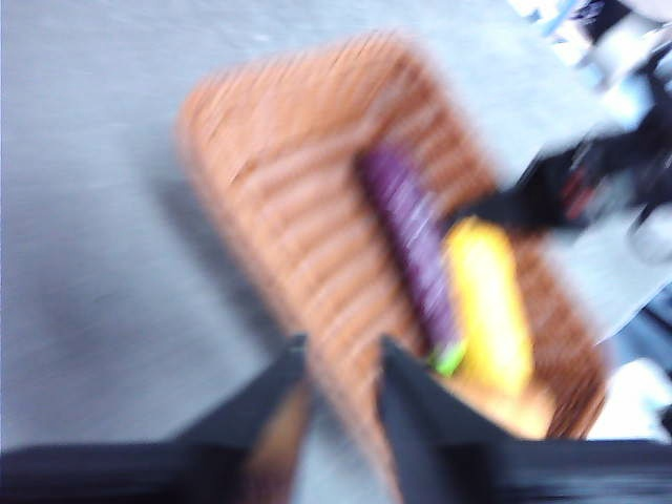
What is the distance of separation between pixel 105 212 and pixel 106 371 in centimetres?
13.3

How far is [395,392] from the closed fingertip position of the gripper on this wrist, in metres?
0.038

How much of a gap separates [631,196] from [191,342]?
33.7 centimetres

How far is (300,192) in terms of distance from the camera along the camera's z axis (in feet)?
1.296

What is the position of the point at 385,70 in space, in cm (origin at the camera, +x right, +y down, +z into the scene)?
(3.5, -15.3, 40.2)

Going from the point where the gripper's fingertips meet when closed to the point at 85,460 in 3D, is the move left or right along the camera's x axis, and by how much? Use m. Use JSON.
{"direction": "left", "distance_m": 0.029}

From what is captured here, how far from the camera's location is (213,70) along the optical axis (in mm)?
512

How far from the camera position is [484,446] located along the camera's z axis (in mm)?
58

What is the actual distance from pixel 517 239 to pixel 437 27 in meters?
0.486

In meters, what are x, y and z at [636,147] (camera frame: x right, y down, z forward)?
(0.204, -0.073, 0.334)

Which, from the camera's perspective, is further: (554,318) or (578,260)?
(578,260)

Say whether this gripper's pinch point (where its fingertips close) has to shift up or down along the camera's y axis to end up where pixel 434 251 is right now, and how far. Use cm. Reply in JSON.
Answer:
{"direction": "up", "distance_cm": 2.8}

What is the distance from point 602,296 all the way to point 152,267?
490 mm

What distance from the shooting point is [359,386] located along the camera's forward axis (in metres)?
0.335

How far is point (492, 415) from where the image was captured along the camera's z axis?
34.2 centimetres

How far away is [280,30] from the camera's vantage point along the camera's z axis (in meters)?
0.583

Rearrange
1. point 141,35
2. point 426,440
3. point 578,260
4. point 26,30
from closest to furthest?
point 426,440 < point 26,30 < point 141,35 < point 578,260

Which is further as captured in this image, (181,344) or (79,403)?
(181,344)

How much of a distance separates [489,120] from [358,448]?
487 millimetres

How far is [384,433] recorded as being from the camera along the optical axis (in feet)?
0.342

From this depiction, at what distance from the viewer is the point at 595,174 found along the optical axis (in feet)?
1.127

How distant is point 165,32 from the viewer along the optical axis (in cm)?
51.4

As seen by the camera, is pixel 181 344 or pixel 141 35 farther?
pixel 141 35

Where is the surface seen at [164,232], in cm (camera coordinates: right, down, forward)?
(-15.0, -1.7, 40.0)

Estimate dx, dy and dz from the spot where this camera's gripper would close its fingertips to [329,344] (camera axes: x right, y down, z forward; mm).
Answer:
(-9, 30, 160)

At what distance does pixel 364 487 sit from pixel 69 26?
50.5cm

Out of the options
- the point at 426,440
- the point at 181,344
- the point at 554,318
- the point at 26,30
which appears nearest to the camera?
the point at 426,440
